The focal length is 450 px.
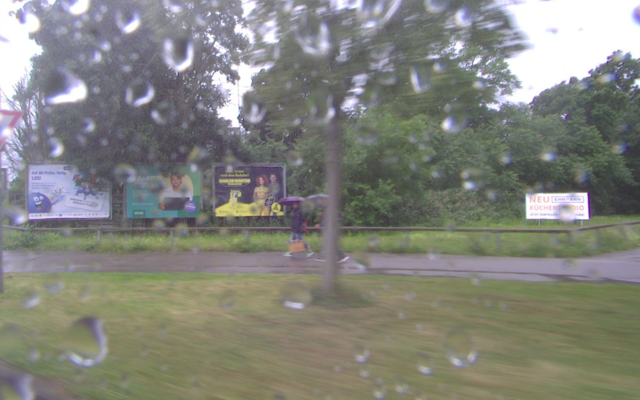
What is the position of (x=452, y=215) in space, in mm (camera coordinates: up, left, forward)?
(-847, -7364, 26056)

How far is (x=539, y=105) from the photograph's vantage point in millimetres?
43370

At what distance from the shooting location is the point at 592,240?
49.5 feet

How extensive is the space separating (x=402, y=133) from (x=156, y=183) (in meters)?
12.1

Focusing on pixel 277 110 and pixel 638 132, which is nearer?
pixel 277 110

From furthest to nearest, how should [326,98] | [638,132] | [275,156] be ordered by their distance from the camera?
[638,132] → [275,156] → [326,98]

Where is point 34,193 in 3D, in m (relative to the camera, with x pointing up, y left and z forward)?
(0.28, 13.27, 19.57)

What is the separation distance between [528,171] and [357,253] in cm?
2899

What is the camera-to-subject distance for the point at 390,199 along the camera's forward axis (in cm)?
2107

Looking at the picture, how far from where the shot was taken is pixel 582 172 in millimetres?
37381

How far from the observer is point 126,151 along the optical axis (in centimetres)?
2027

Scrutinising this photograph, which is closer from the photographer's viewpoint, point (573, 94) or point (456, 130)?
point (456, 130)

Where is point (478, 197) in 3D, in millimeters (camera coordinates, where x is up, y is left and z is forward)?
(140, -10531, 31213)

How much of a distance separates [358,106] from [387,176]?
17.6m

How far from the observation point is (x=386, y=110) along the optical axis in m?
8.24

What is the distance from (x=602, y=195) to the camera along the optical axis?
40.4 metres

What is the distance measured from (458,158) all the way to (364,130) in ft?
26.4

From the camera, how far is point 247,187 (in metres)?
22.8

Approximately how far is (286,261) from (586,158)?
3536cm

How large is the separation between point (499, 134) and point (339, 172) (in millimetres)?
34428

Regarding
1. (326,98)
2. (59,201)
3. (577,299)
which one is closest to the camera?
(326,98)

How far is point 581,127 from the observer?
39.5m
